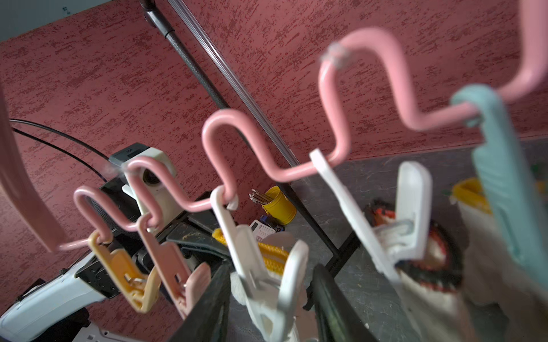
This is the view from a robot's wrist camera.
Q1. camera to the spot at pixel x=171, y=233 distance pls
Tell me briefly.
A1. The distance from the camera to the spot at pixel x=171, y=233 is 184 mm.

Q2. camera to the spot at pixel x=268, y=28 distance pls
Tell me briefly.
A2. The distance from the camera to the spot at pixel x=268, y=28 is 620 mm.

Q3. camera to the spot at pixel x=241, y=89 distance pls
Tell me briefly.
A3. The distance from the camera to the spot at pixel x=241, y=89 is 883 mm.

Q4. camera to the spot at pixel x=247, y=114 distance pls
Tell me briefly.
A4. The distance from the camera to the spot at pixel x=247, y=114 is 920 mm.

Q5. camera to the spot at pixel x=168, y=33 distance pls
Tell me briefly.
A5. The distance from the camera to the spot at pixel x=168, y=33 is 286 mm.

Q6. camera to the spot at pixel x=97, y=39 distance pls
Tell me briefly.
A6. The distance from the camera to the spot at pixel x=97, y=39 is 621 mm.

